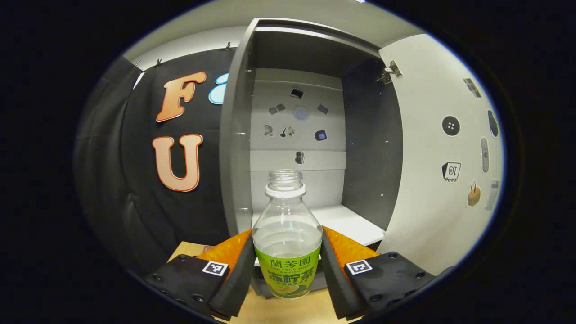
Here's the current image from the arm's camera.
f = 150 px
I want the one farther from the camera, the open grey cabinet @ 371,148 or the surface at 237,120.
The farther one is the open grey cabinet @ 371,148.
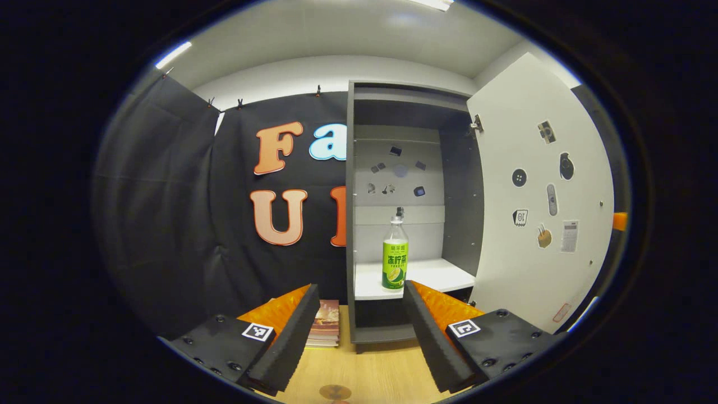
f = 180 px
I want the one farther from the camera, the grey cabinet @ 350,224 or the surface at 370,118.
The farther one is the surface at 370,118.
